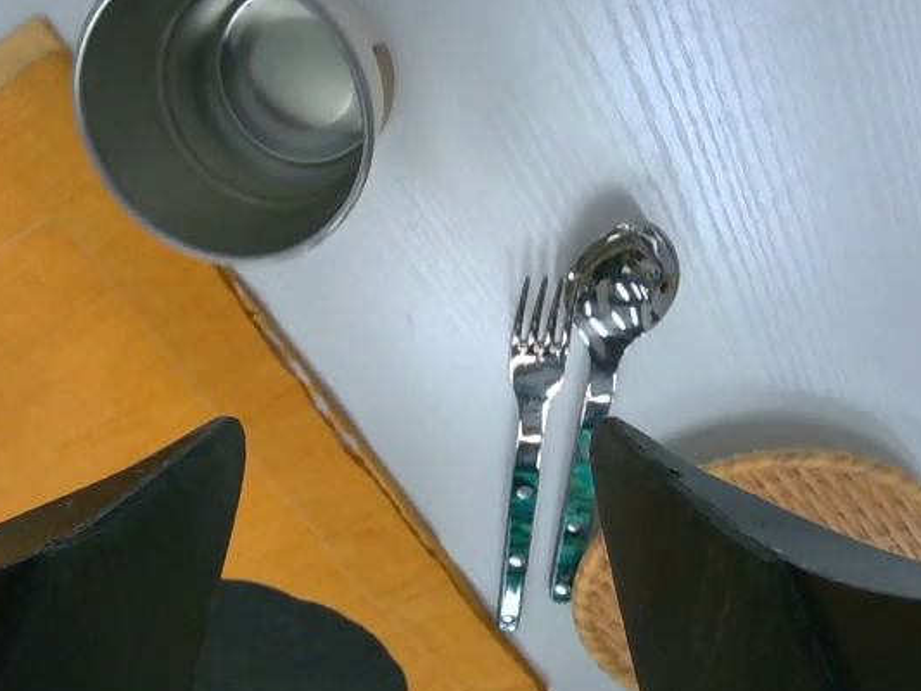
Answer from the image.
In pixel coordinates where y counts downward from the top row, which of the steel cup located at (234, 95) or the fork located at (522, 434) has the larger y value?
the fork
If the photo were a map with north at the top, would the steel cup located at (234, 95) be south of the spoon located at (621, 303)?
no
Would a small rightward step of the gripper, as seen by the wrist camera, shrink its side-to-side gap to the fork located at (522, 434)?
yes
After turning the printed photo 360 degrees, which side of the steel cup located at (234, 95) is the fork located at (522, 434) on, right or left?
right
